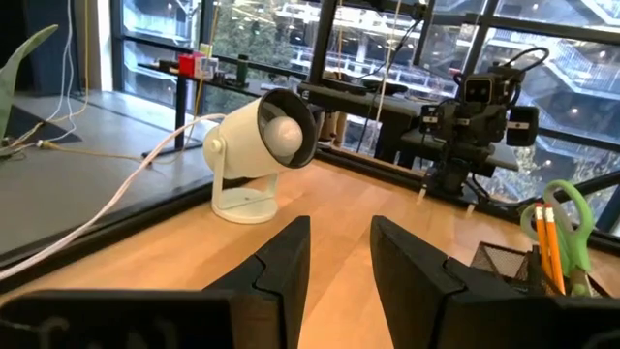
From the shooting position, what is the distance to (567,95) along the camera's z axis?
2425 mm

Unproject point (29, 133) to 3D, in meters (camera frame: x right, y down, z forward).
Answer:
(-2.056, -0.324, 2.253)

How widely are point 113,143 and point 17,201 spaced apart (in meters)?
0.963

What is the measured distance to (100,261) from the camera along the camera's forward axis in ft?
1.094

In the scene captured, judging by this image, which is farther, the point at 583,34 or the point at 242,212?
the point at 583,34

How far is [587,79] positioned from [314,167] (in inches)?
107.75

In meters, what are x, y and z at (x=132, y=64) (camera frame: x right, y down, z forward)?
(-2.131, -1.339, 3.672)

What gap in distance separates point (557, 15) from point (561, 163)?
3.887ft

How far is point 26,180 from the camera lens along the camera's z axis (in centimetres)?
174.6

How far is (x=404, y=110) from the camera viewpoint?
1.053 metres

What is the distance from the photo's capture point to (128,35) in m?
3.600

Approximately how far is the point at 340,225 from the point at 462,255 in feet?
0.636

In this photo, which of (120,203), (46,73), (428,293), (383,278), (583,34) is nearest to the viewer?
(428,293)

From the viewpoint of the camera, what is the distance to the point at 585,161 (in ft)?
8.180

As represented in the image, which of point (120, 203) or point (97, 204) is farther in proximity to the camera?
point (97, 204)

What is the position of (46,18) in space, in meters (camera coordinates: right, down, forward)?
(-2.539, -1.514, 2.960)

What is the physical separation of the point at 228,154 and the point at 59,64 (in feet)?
12.563

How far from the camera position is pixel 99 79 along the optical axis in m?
3.532

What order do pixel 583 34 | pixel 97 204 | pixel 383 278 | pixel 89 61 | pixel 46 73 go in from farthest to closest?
pixel 89 61 > pixel 46 73 > pixel 583 34 > pixel 97 204 > pixel 383 278

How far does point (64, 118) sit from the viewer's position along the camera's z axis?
8.887 ft

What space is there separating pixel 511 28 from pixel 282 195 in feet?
9.768

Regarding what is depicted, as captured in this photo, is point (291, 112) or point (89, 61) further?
point (89, 61)

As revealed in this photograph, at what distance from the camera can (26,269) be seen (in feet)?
0.950
